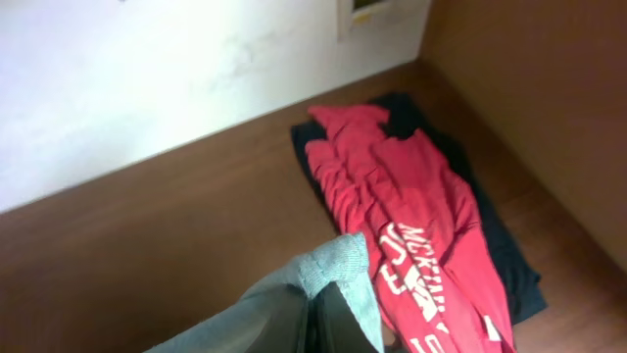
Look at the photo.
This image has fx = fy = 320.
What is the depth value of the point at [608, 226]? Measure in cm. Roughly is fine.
approximately 52 cm
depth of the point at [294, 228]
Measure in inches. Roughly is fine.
approximately 24 in
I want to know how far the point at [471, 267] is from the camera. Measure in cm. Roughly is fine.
approximately 49 cm
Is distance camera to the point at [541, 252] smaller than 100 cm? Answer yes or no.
yes
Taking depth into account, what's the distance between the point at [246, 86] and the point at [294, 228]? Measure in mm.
approximately 315 mm
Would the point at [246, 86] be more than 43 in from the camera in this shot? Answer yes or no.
no
